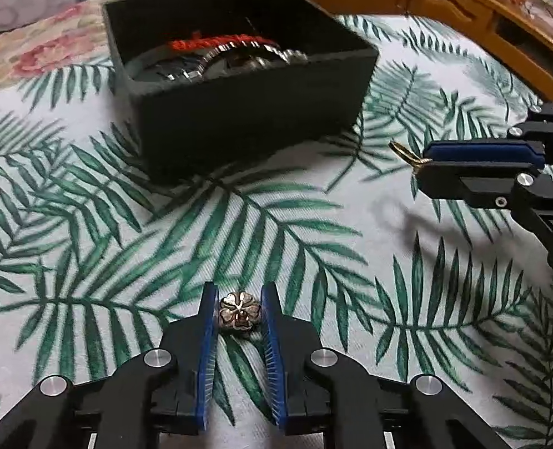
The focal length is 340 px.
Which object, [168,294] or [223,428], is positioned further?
[168,294]

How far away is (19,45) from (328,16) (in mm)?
1149

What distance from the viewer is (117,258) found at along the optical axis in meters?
0.14

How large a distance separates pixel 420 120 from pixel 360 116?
0.163 feet

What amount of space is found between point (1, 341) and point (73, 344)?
38mm

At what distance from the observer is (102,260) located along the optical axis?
13.7 centimetres

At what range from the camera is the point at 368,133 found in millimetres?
205

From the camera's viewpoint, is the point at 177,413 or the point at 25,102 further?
the point at 25,102

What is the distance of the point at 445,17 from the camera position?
1.01 meters

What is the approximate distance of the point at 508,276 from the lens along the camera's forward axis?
0.525ft

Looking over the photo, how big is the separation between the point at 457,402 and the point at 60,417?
0.09m

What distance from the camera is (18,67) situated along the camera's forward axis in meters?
0.70

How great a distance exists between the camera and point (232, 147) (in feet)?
0.55

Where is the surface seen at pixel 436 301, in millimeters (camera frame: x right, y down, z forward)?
(77, 37, 148)

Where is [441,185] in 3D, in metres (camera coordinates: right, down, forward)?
(0.074, -0.017, 0.140)

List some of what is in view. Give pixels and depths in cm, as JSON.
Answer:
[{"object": "black open box", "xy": [241, 80], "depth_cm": 13.4}, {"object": "small flower-shaped metal ornament", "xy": [239, 312], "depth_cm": 13.1}]

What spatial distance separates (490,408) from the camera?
12.0 centimetres

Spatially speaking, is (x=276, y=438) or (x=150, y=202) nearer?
(x=276, y=438)
